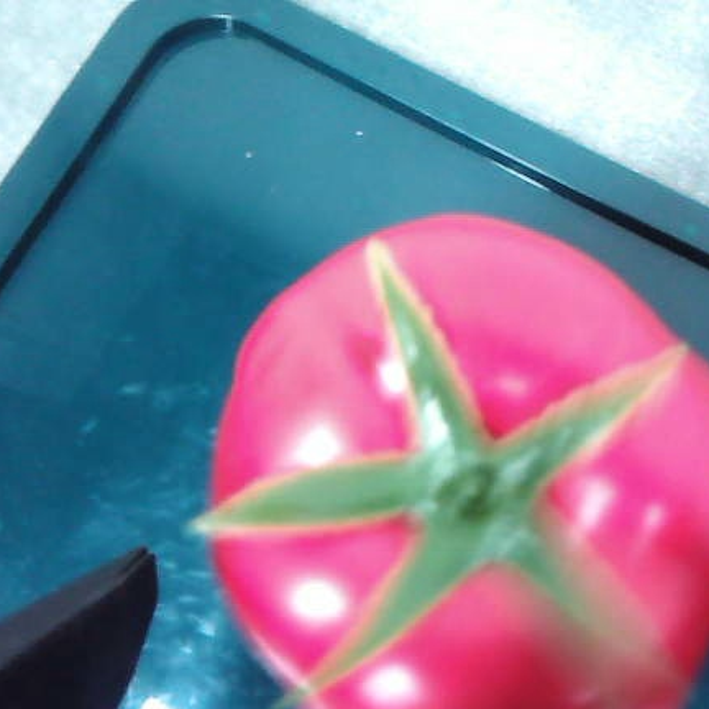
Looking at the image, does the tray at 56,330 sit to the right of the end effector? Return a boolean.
false

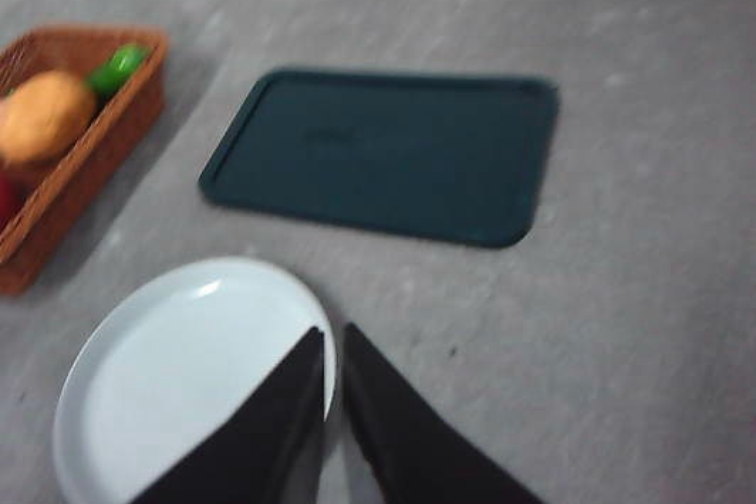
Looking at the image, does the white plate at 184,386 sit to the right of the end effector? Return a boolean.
false

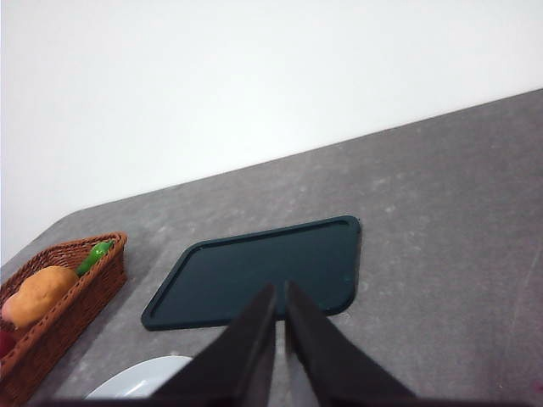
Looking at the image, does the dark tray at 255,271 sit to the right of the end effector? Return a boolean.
false

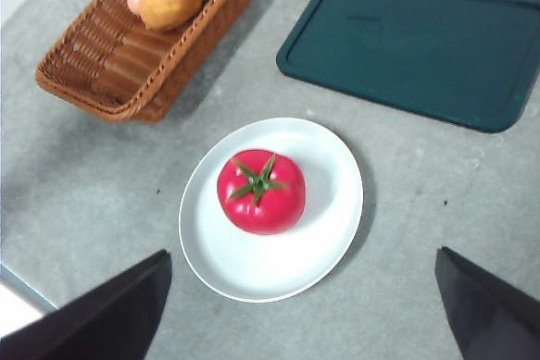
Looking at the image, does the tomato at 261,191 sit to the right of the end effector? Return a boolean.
false

